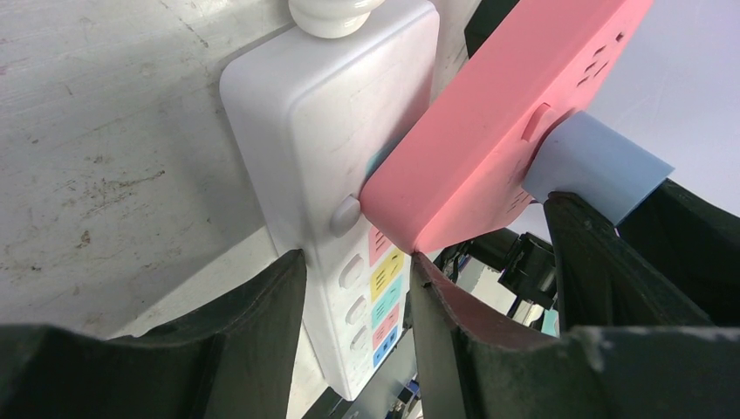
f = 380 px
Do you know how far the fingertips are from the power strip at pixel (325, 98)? 68mm away.
